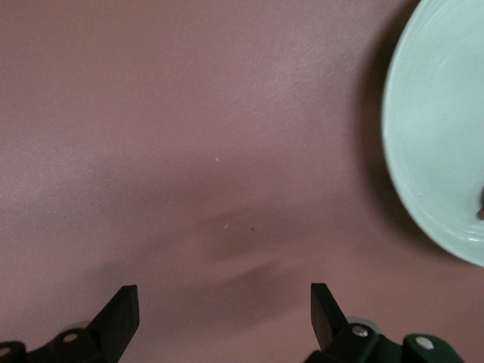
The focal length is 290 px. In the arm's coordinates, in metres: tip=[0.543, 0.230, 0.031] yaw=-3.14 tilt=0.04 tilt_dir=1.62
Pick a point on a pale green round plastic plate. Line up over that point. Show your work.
Pale green round plastic plate: at (434, 90)
Going straight down, the gripper lands at: (227, 261)
Error right in the picture ≈ 0.131 m
Error up in the picture ≈ 0.113 m
Picture right, in the arm's axes = (cos(yaw), sin(yaw)) = (cos(-3.14), sin(-3.14)) = (-1.000, -0.002)
Picture up, in the arm's axes = (-sin(yaw), cos(yaw)) = (0.002, -1.000)
Move = error right × picture right + error up × picture up = 0.131 × (-1.000, -0.002) + 0.113 × (0.002, -1.000) = (-0.131, -0.113) m
New position = tip + move = (0.543, 0.230) + (-0.131, -0.113) = (0.412, 0.117) m
Distance to move = √((-0.131)² + (-0.113)²) = 0.173 m
Already lined up (within 0.02 m)? 0.173 ≥ 0.02, so no
